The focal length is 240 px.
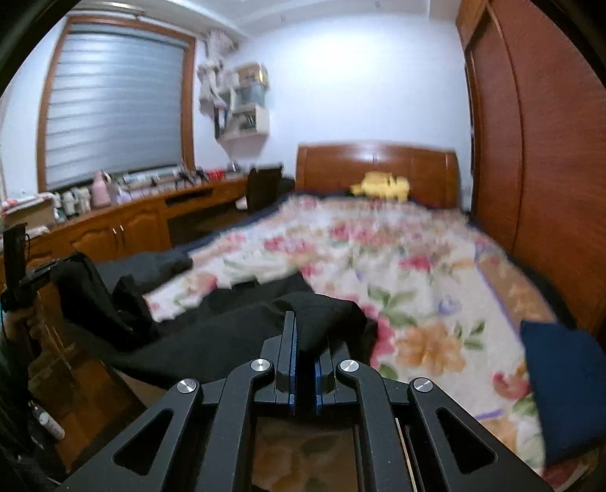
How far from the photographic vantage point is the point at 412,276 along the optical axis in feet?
2.055

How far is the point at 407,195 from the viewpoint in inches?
65.06

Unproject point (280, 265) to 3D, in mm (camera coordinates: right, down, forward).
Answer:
(-69, 58, 741)

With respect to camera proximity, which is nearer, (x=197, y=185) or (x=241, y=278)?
(x=241, y=278)

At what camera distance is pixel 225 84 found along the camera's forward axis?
2.139m

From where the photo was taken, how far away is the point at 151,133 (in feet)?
5.271

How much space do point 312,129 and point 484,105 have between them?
153.9cm

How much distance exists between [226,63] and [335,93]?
1421 mm

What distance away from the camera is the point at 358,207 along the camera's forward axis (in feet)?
5.534

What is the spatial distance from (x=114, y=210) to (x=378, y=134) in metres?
2.062

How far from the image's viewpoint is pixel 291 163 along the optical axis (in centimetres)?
228.4

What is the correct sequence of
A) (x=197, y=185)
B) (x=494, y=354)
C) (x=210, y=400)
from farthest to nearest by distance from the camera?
(x=197, y=185) > (x=494, y=354) > (x=210, y=400)

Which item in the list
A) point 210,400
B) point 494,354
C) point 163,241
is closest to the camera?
point 210,400

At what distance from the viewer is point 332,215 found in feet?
4.788

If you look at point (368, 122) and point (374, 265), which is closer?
point (374, 265)

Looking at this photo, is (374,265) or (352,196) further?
(352,196)

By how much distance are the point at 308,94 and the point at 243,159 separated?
0.971 m

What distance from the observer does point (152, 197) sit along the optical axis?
4.282ft

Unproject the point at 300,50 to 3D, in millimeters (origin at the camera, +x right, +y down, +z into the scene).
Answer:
(-24, -2015, 1901)

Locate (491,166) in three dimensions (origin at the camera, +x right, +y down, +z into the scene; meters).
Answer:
(1.142, -0.502, 1.095)

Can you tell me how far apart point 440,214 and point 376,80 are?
1357 mm

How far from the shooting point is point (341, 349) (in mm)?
93

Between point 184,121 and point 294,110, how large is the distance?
1.059 metres
